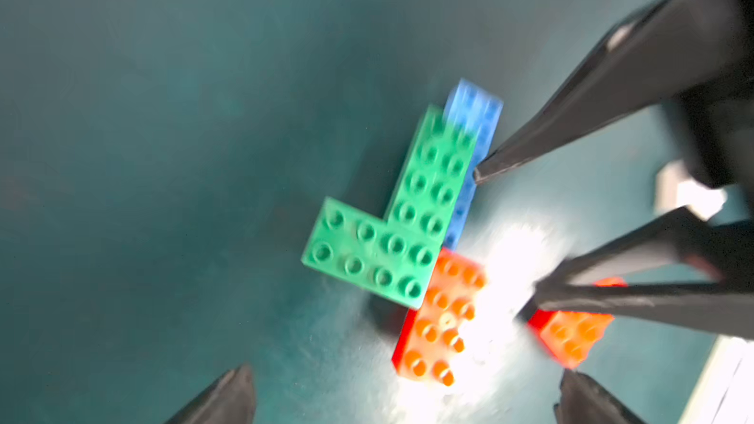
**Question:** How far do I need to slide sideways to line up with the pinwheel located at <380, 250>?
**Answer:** Relative to the jaws, the side-to-side position of the pinwheel located at <380, 250> is 0.6 inches left.

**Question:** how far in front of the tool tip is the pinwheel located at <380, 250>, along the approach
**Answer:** To be level with the pinwheel located at <380, 250>, the gripper must still advance 3.0 inches.

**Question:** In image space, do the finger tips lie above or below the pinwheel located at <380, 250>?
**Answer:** In the 2D image, the finger tips are below the pinwheel located at <380, 250>.

